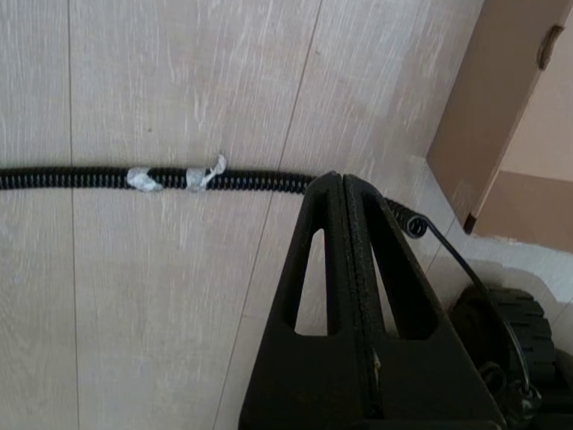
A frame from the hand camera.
Prompt: Let me know the depth of the spot at (442, 88). (Unit: centimeters) Round it.
Response: 45 centimetres, roughly.

Prompt: Let me know the depth of the spot at (298, 125). (Unit: centimeters) Round it.
Response: 47 centimetres, roughly.

Prompt: Let me know the depth of the spot at (517, 12). (Unit: centimeters) Round it.
Response: 35 centimetres, roughly.

